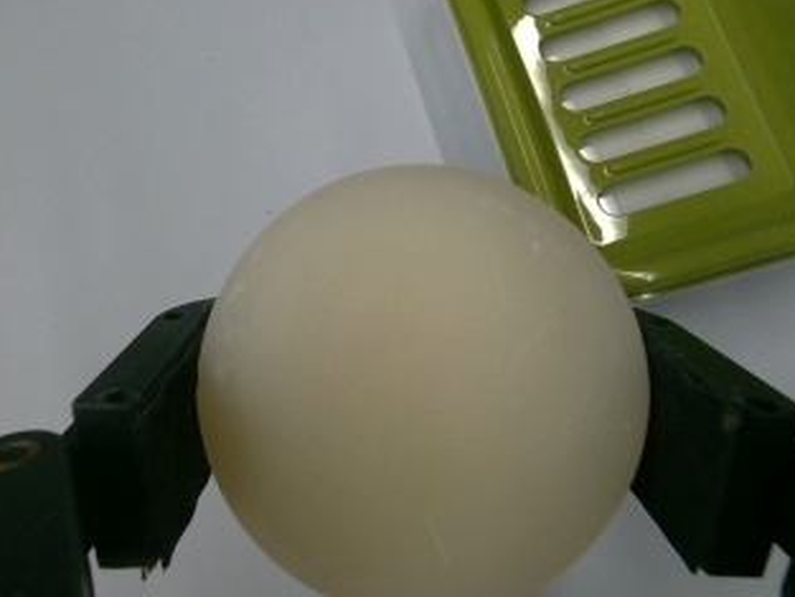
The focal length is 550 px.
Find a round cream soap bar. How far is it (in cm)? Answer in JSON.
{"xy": [422, 395], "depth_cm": 7.2}
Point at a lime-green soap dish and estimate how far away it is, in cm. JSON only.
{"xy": [687, 102], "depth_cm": 15.7}
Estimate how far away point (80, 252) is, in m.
0.193
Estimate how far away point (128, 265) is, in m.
0.189
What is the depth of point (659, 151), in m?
0.157
